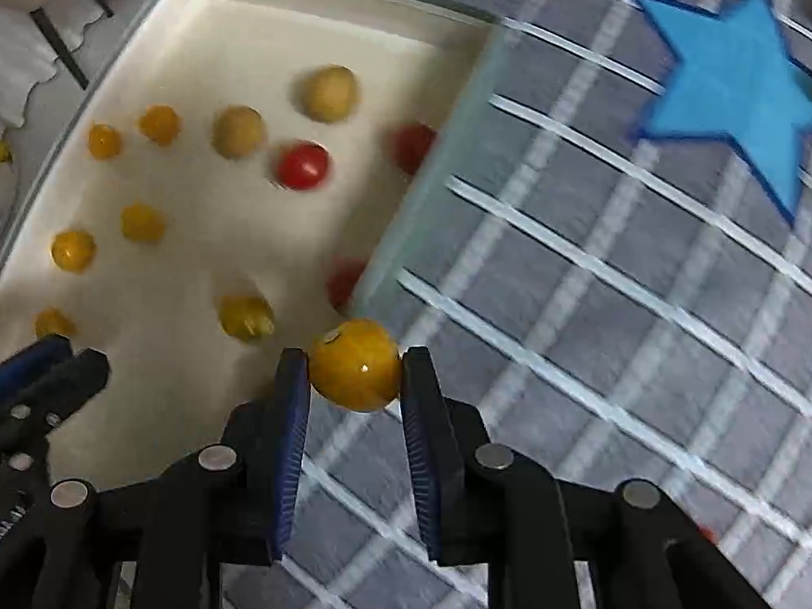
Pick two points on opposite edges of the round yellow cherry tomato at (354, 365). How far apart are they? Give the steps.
Actual size: about 2.3 cm
Edge pixels: (354, 319), (354, 412)
Size in the image = 412 - 319 = 93 px
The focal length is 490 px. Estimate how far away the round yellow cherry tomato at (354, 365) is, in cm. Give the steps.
Distance from the camera = focal length * actual size / size in the image = 490 * 2.3 / 93 = 12.1 cm
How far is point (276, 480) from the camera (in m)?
0.07
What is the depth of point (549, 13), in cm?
20.5
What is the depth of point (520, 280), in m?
0.18
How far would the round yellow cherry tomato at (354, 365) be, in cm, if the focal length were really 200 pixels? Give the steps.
Distance from the camera = focal length * actual size / size in the image = 200 * 2.3 / 93 = 4.9 cm
